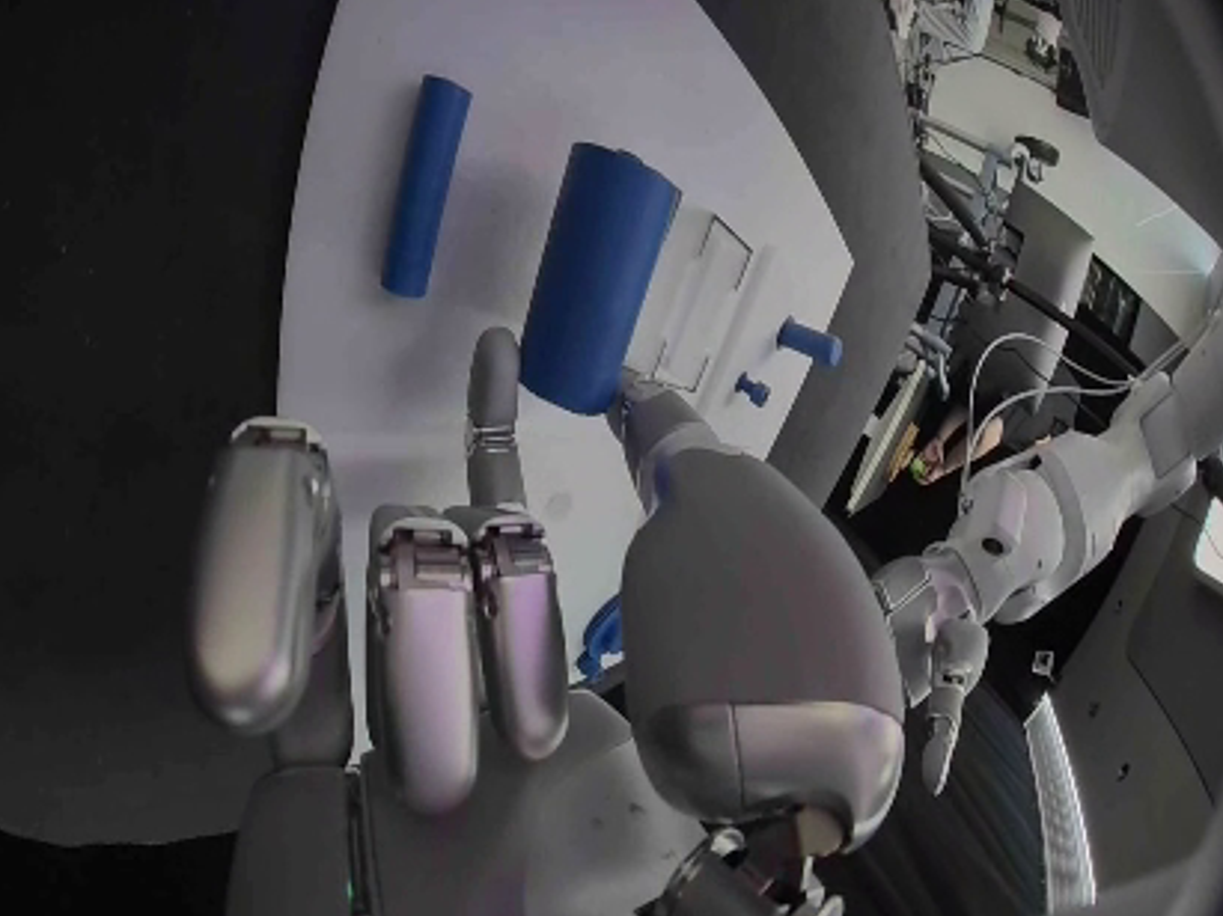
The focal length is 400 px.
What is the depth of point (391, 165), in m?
0.097
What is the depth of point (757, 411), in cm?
28.7
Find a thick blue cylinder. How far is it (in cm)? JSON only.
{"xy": [438, 126], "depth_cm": 8.8}
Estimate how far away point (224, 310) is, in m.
0.090
